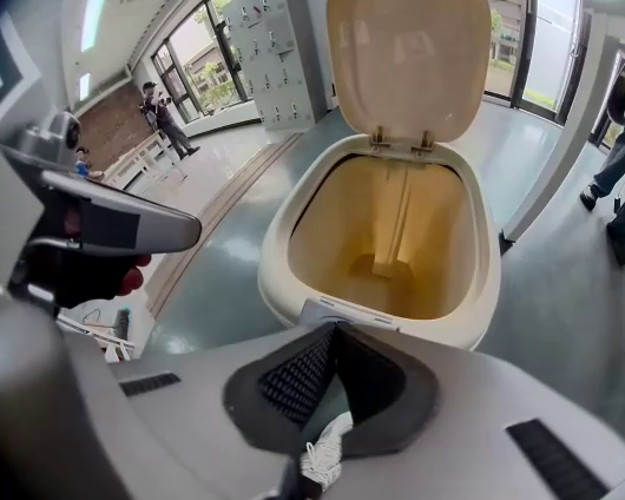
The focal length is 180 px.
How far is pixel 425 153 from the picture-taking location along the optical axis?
198 mm

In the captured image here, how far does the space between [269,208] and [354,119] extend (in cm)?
69.6

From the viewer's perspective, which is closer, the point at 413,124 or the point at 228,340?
the point at 413,124

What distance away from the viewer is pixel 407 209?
318 mm

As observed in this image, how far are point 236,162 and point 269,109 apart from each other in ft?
2.952

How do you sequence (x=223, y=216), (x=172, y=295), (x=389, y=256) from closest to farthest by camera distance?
(x=389, y=256)
(x=172, y=295)
(x=223, y=216)

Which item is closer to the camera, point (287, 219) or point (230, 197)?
point (287, 219)

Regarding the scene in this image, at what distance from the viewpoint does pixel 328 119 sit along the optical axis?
1.308 meters

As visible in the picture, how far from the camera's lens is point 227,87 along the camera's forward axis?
8.362ft

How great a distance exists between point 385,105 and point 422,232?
26.2 centimetres

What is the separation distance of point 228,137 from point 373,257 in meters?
3.481

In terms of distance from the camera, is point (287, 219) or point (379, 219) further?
point (379, 219)

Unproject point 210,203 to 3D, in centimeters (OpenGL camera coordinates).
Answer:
(-87.5, 38.1, -139.8)

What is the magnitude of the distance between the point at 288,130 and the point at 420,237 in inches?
96.51

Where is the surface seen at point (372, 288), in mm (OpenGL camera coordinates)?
(164, -109, -473)

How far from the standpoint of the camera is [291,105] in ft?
5.981

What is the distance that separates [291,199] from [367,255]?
0.338m

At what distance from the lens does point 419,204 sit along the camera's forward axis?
0.956 feet

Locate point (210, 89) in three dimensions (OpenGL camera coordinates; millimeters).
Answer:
(-2282, 3309, -2684)

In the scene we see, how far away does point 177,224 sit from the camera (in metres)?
0.121

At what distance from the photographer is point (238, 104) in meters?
2.730

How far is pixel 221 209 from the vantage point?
1133mm

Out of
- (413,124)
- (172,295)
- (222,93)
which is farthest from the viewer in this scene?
(222,93)
